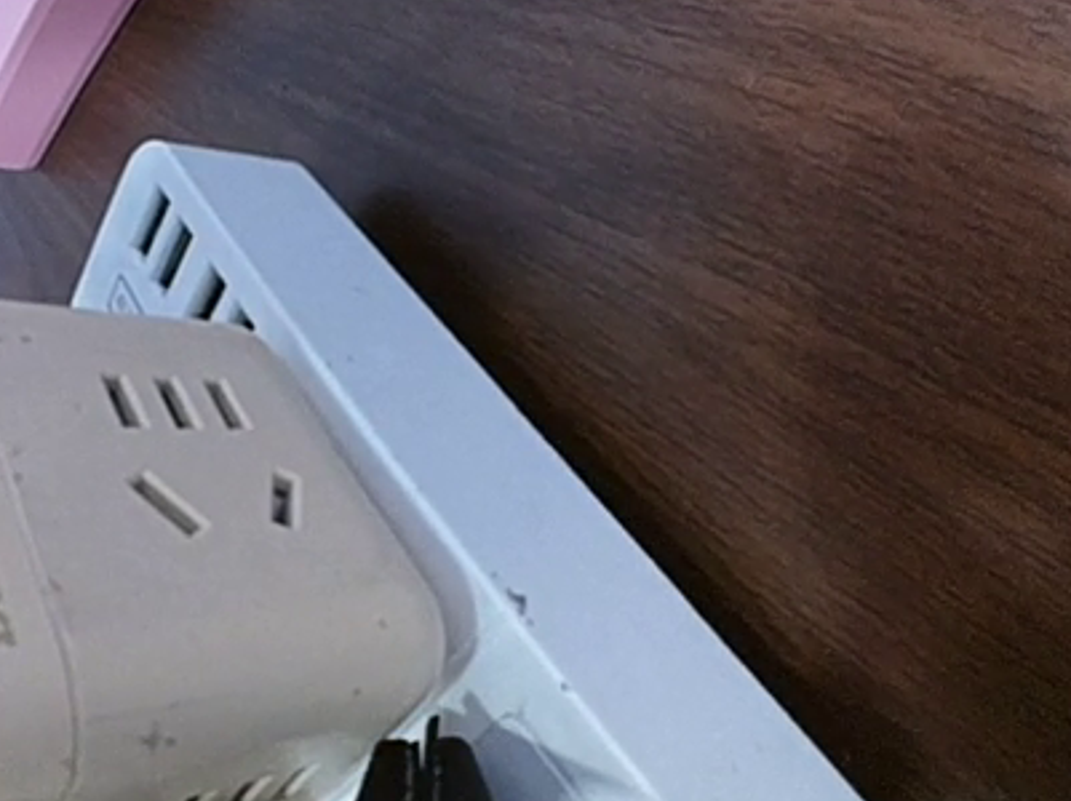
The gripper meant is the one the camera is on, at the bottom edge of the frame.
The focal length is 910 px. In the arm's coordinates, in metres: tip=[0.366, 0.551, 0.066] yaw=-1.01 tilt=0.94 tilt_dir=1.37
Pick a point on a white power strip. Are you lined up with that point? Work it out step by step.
White power strip: at (618, 727)
Where the gripper would land if lowered straight down: (418, 781)
Gap right in the image ≈ 0.021 m
Gap up in the image ≈ 0.008 m
Image right, in the arm's axes = (cos(yaw), sin(yaw)) = (cos(-1.01), sin(-1.01)) = (0.532, -0.847)
Image up, in the arm's axes = (-sin(yaw), cos(yaw)) = (0.847, 0.532)
Move = gap right * image right + gap up * image up = 0.021 * (0.532, -0.847) + 0.008 * (0.847, 0.532) = (0.018, -0.014) m
New position = tip + move = (0.366, 0.551) + (0.018, -0.014) = (0.384, 0.537) m
Distance to move = sqrt(0.018^2 + (-0.014)^2) = 0.023 m
Lined up (within 0.02 m)? 0.023 >= 0.02, so no
